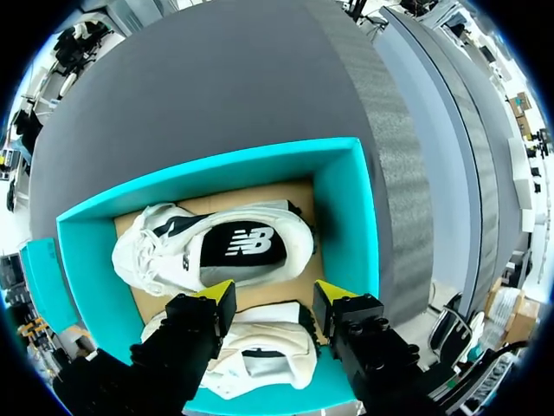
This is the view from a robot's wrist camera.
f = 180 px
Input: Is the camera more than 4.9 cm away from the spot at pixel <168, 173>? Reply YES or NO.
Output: YES
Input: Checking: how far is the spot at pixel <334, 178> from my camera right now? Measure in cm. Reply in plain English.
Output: Estimated at 16.3 cm.
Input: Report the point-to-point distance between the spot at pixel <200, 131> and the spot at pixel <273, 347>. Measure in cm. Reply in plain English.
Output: I get 30.9 cm.
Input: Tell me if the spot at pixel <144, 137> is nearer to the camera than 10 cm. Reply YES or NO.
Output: NO
